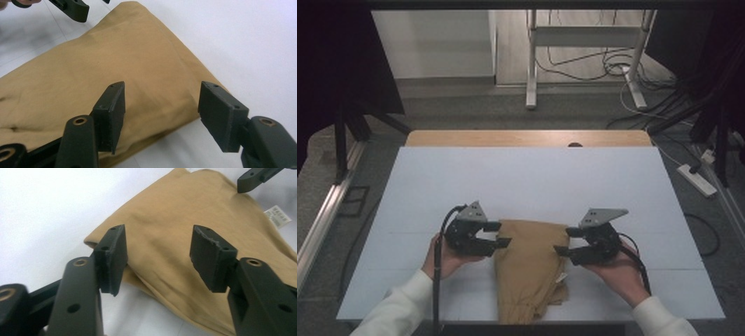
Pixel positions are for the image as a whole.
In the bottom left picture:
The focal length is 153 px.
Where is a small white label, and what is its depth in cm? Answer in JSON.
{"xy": [278, 215], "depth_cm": 23.6}
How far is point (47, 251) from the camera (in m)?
0.16
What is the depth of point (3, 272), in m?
0.14
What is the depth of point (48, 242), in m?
0.16
